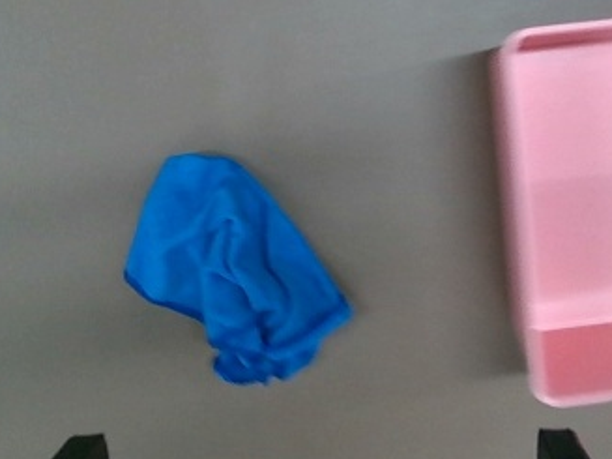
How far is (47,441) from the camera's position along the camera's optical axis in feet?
1.98

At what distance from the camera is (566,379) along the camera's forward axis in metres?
0.48

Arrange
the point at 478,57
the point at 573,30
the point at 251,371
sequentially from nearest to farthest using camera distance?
1. the point at 573,30
2. the point at 478,57
3. the point at 251,371

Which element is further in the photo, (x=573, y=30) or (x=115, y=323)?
(x=115, y=323)

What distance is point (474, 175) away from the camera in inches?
20.69

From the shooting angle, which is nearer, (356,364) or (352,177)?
(352,177)

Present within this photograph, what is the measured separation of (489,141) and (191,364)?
0.28 metres

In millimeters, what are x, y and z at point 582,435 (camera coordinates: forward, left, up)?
(569, -221, -164)

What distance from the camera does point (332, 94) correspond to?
52.1cm

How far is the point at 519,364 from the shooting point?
1.834 ft

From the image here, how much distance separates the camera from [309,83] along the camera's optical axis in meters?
0.52

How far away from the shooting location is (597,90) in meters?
0.50

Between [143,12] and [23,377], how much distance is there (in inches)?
11.70

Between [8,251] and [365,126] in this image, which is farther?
[8,251]

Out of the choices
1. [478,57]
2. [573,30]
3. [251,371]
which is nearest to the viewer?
[573,30]

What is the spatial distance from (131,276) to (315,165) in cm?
15.9

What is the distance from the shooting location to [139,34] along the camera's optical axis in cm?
52.1

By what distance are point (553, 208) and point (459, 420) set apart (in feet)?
0.60

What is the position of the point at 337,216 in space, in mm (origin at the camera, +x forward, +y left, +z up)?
(544, -25, 10)

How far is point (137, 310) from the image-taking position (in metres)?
0.57

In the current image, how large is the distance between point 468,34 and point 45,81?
306 millimetres

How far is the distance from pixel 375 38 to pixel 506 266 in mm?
197

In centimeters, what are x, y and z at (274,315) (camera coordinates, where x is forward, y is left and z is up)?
(53.3, 2.2, -6.1)
